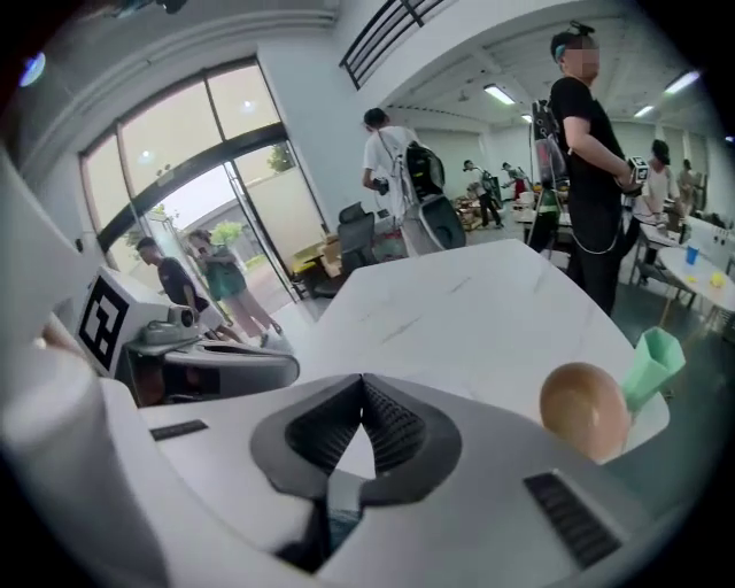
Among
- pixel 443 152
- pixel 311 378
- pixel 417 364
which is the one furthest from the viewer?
pixel 443 152

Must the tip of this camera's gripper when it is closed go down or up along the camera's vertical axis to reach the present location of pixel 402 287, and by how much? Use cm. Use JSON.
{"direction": "up", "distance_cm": 6.1}

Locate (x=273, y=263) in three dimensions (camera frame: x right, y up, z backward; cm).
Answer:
(-142.4, 41.3, -249.2)

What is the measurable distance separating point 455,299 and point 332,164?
280.7 centimetres

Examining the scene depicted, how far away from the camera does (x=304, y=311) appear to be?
240.1 cm

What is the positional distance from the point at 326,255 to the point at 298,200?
1134 millimetres

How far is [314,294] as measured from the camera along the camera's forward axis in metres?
2.60

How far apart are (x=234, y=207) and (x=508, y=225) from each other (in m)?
5.28

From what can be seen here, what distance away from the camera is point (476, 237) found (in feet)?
10.41

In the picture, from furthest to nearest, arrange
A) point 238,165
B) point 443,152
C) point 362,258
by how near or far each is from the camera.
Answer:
point 443,152 → point 238,165 → point 362,258

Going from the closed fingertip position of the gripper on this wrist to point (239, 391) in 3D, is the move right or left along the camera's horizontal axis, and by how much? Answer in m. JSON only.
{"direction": "left", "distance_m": 0.078}

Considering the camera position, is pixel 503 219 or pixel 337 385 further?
pixel 503 219

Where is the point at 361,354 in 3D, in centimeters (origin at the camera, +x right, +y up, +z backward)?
(-1.0, -13.3, -34.6)

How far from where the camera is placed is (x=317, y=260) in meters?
1.74

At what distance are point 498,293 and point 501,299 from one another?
0.02m

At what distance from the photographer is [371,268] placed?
0.76m

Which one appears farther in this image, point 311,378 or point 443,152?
point 443,152

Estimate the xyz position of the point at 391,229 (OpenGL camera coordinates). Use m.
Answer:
(0.390, 0.948, -2.590)

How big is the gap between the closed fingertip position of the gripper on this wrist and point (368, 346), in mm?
262

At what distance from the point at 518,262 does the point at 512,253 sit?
0.233 feet

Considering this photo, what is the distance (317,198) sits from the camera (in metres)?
2.45

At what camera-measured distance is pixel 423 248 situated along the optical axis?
1.36 metres

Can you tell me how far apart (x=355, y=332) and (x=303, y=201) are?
2.78m

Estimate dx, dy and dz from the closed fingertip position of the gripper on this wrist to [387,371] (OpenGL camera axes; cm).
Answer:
(4.5, -9.1, -18.3)

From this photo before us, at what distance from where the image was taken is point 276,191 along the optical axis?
2293 millimetres

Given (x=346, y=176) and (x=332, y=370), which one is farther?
(x=346, y=176)

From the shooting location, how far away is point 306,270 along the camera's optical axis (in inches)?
94.29
